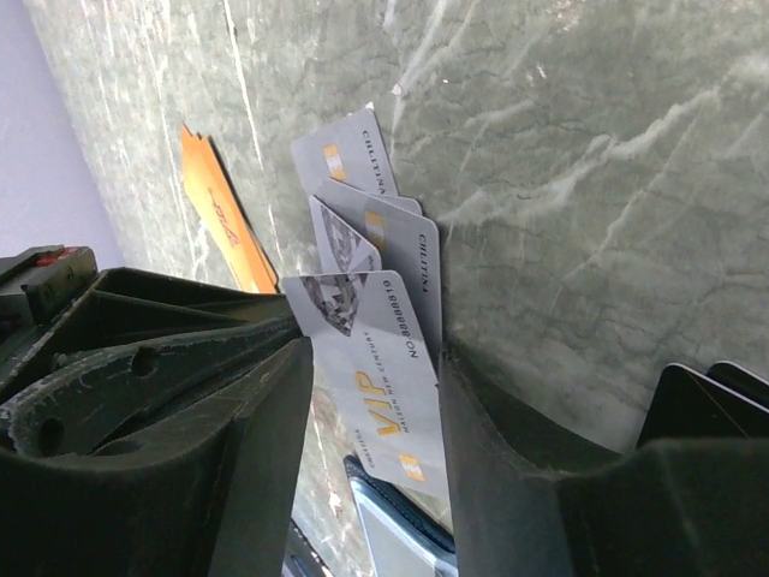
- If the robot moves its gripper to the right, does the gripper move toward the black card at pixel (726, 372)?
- yep
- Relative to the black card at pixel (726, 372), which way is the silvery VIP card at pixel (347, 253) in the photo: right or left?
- left
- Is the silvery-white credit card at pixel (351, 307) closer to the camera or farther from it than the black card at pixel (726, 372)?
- farther
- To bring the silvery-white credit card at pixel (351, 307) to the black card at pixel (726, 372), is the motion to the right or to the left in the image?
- right
